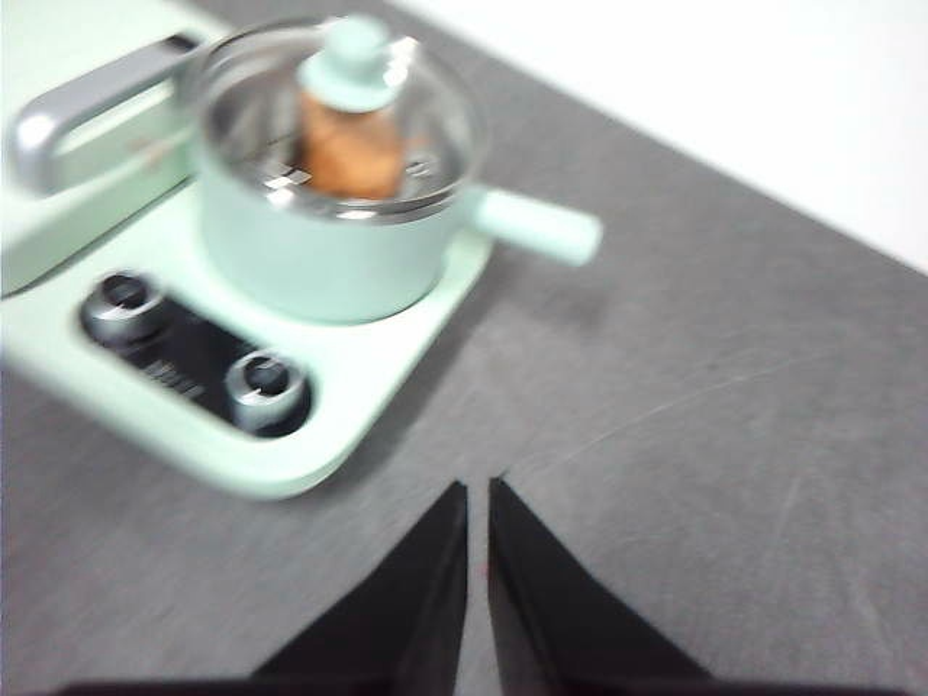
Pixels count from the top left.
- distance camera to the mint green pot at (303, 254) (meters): 0.33
